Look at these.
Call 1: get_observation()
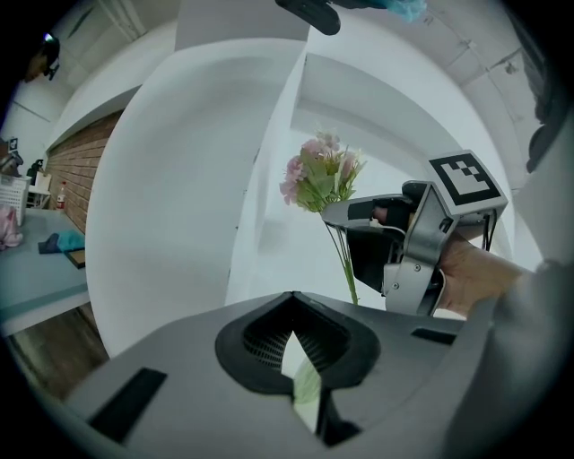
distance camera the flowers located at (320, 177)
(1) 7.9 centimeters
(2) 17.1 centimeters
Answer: (2) 17.1 centimeters
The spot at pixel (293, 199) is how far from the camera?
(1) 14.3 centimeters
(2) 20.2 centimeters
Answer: (2) 20.2 centimeters
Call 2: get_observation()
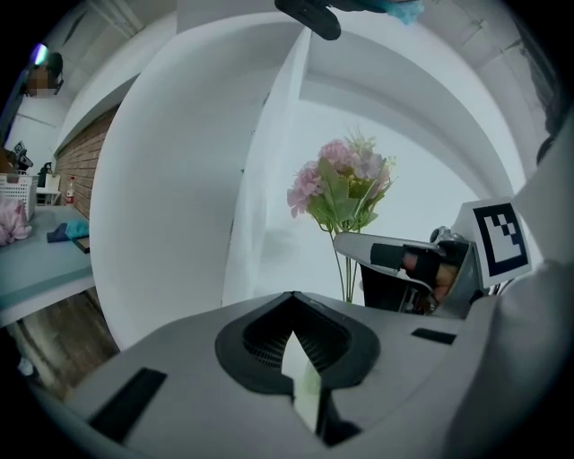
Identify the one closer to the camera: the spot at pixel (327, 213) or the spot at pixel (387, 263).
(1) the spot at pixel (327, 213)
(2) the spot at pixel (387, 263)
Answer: (2) the spot at pixel (387, 263)
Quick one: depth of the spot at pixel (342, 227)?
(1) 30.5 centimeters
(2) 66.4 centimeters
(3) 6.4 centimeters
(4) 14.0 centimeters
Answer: (4) 14.0 centimeters
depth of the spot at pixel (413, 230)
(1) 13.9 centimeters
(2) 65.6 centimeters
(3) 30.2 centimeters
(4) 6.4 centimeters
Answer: (3) 30.2 centimeters
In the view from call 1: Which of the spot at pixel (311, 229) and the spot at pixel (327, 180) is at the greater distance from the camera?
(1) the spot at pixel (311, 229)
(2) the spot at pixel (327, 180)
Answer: (1) the spot at pixel (311, 229)
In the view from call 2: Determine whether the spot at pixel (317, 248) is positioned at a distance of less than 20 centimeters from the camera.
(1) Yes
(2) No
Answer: (2) No
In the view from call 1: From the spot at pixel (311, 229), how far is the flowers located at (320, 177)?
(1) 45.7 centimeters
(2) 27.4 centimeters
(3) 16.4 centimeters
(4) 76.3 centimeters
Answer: (3) 16.4 centimeters
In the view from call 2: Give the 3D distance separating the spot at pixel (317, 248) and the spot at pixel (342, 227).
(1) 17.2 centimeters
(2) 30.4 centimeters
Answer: (1) 17.2 centimeters
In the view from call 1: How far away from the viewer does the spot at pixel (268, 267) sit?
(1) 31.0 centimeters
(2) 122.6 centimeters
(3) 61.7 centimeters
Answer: (1) 31.0 centimeters
